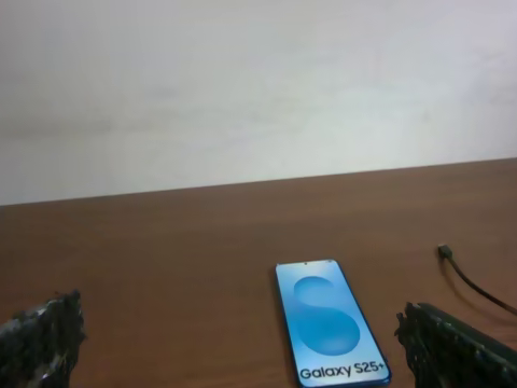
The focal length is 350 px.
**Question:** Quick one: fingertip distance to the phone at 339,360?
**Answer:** about 239 millimeters

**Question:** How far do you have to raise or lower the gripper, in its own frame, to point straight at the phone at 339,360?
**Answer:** down by 183 millimeters

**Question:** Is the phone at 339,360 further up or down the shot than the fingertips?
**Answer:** down

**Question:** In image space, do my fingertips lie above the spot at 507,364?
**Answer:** yes

